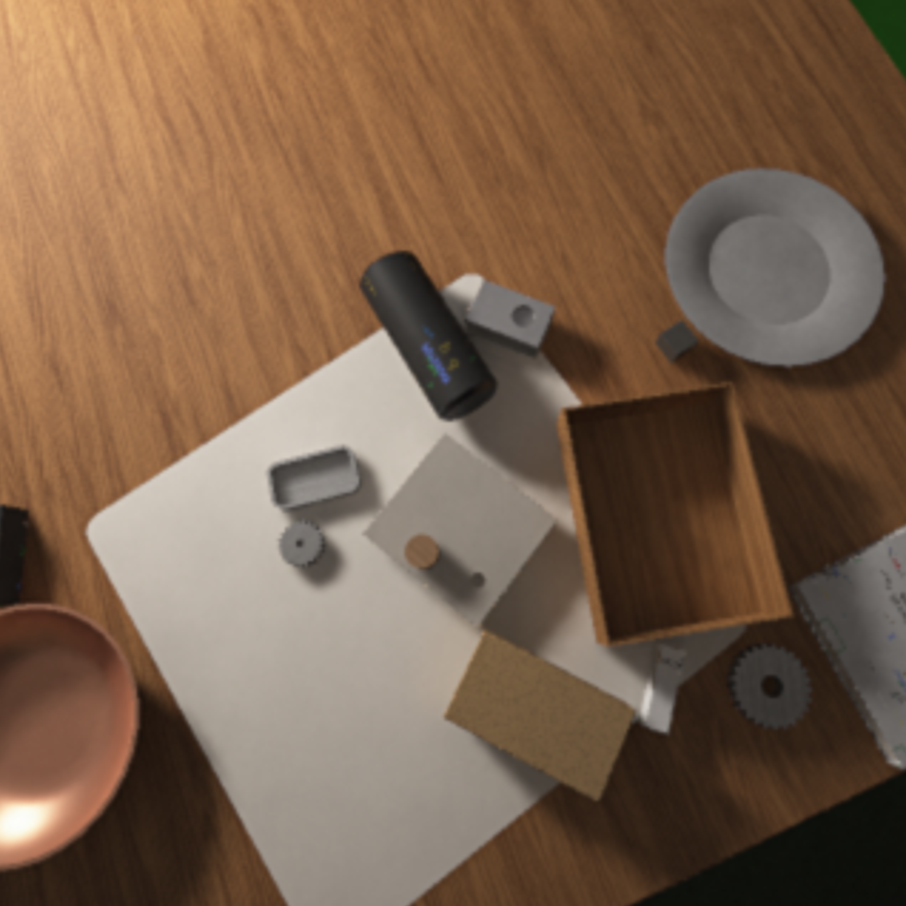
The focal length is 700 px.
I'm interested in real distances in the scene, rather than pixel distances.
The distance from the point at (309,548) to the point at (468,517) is 12.2 centimetres.
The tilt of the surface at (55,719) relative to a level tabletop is 0 deg.
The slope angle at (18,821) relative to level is 39 deg.
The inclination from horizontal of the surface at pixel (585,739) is 0 deg.
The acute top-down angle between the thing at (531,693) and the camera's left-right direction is 27 deg.
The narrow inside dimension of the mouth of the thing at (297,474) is 3.1 centimetres.
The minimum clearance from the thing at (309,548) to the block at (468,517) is 3.1 centimetres.
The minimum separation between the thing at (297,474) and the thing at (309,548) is 1.1 centimetres.
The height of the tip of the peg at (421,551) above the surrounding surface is 1.7 centimetres.
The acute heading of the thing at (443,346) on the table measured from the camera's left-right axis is 59 deg.
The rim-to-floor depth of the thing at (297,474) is 0.8 centimetres.
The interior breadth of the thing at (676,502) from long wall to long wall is 12.3 centimetres.
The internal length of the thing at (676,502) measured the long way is 16.2 centimetres.
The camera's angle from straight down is 12 deg.
